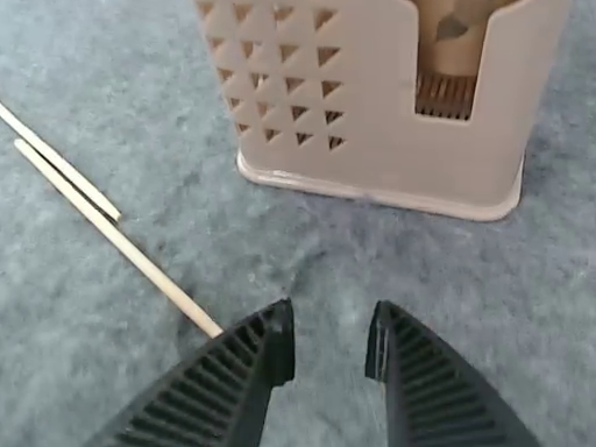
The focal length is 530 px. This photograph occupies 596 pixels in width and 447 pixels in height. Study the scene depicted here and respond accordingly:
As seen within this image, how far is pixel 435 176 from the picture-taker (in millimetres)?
226

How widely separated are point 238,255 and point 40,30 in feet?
0.844

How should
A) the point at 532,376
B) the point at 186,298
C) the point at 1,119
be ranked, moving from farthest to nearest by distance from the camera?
the point at 1,119
the point at 186,298
the point at 532,376

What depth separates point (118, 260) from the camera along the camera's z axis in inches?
9.60

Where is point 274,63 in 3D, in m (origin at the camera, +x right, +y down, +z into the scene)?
(-0.009, -0.061, 0.200)

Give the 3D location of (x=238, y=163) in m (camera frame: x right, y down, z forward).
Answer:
(-0.030, -0.030, 0.265)

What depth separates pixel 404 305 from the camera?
21.0 cm

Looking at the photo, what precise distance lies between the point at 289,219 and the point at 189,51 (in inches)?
6.02

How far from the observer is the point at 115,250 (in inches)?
9.73

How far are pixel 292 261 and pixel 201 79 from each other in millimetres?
142

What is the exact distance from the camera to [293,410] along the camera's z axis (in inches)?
7.65

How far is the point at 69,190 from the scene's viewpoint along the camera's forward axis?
27.3cm

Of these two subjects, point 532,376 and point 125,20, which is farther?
point 125,20

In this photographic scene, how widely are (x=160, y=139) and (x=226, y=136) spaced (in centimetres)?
3.7

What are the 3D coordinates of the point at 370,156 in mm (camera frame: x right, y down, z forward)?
(32, -29, 228)

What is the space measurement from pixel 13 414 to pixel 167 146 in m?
0.141

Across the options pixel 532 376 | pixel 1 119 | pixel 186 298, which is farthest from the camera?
pixel 1 119

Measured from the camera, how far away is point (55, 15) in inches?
15.19

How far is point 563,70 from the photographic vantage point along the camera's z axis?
0.269 meters

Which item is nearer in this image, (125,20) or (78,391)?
(78,391)

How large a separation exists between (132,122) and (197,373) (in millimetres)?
228

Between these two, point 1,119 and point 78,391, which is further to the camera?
point 1,119

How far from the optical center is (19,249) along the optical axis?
0.257 m
